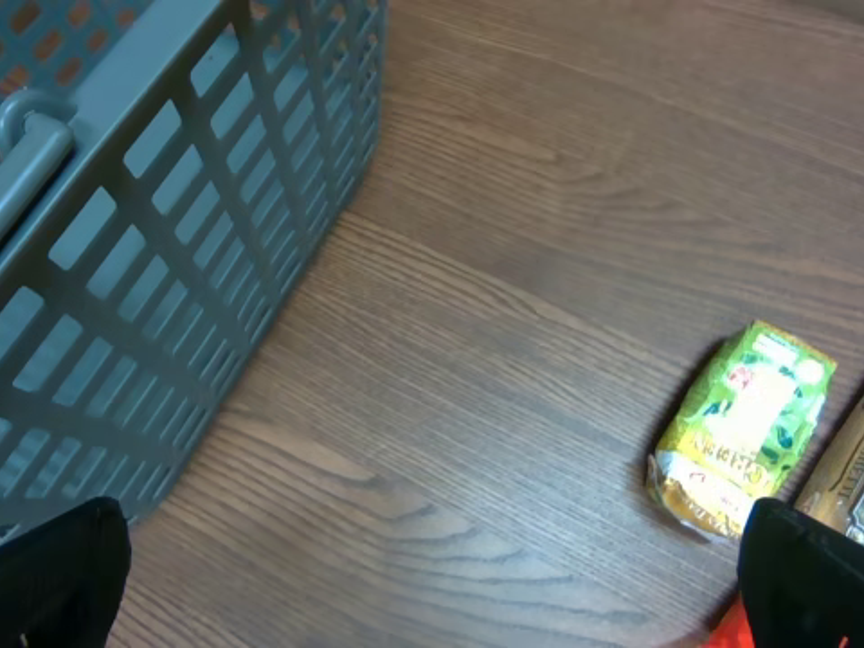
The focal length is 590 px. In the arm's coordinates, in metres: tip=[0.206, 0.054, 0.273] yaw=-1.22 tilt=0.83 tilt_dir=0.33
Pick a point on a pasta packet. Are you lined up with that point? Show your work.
Pasta packet: pixel (722, 459)
Going straight down, the gripper lands at: (409, 549)
Error right in the image ~ 0.184 m
Error up in the image ~ 0.050 m
Image right, in the arm's axes = (cos(yaw), sin(yaw)) = (cos(-1.22), sin(-1.22)) = (0.344, -0.939)
Image up, in the arm's axes = (-sin(yaw), cos(yaw)) = (0.939, 0.344)
Move = error right * image right + error up * image up = 0.184 * (0.344, -0.939) + 0.050 * (0.939, 0.344) = (0.110, -0.156) m
New position = tip + move = (0.206, 0.054) + (0.110, -0.156) = (0.316, -0.102) m
Length of the move = sqrt(0.110**2 + (-0.156)**2) = 0.191 m
Lined up (within 0.02 m)? 0.191 >= 0.02, so no
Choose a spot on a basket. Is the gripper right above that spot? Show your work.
Basket: pixel (63, 312)
Going straight down, the gripper lands at: (409, 549)
Error right in the image ~ -0.114 m
Error up in the image ~ 0.068 m
Image right, in the arm's axes = (cos(yaw), sin(yaw)) = (cos(-1.22), sin(-1.22)) = (0.344, -0.939)
Image up, in the arm's axes = (-sin(yaw), cos(yaw)) = (0.939, 0.344)
Move = error right * image right + error up * image up = -0.114 * (0.344, -0.939) + 0.068 * (0.939, 0.344) = (0.025, 0.130) m
New position = tip + move = (0.206, 0.054) + (0.025, 0.130) = (0.231, 0.184) m
Length of the move = sqrt(0.025**2 + 0.130**2) = 0.132 m
Lined up (within 0.02 m)? 0.132 >= 0.02, so no
